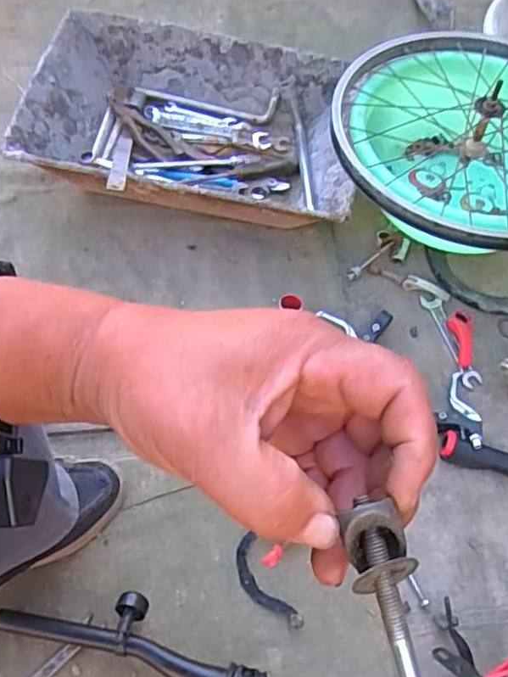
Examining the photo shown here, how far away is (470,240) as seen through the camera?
0.751 m

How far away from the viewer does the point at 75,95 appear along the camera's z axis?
96.3 cm

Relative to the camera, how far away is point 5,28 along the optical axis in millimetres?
1107

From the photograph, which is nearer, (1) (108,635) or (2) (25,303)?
(2) (25,303)

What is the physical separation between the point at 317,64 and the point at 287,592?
0.750m

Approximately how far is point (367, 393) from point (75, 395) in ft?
0.372

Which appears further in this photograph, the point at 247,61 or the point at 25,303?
the point at 247,61

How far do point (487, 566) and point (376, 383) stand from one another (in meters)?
0.615

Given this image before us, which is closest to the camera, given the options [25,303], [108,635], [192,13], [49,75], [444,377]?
[25,303]

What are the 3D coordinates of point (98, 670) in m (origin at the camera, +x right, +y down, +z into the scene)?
(-0.166, 0.357, 0.654)

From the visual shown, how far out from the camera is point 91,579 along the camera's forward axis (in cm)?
69.8

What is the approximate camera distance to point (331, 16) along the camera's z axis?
113.2 centimetres

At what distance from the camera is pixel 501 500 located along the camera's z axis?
761mm

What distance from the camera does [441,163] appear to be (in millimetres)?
981

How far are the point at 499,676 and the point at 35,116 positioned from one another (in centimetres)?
89.9

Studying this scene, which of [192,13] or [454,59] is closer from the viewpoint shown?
[454,59]

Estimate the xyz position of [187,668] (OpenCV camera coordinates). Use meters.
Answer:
(-0.067, 0.331, 0.609)

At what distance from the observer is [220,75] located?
0.989 meters

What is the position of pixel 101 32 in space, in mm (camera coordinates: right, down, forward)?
(-235, -471, 985)

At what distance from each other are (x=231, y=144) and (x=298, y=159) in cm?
11.0

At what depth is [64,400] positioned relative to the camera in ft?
0.814

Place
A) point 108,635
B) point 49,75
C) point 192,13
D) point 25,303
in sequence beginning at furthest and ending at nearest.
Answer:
point 192,13 → point 49,75 → point 108,635 → point 25,303

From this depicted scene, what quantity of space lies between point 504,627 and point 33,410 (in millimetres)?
648
